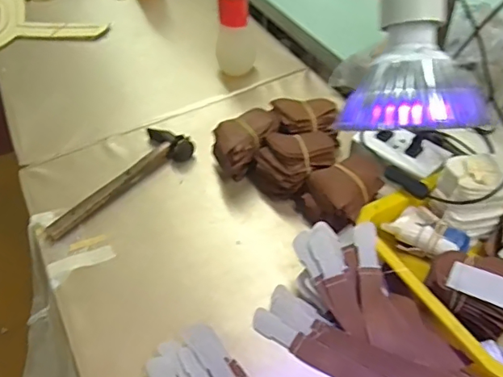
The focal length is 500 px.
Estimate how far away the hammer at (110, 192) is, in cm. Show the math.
Edges: (43, 231), (192, 140)
Physical span parallel to the image plane ≈ 25.6 cm
Span in pixels = sqrt((192 - 43)^2 + (231 - 140)^2) = 175 px
Depth = focal length * physical span / span in pixels = 500 * 25.6 / 175 = 73.1 cm
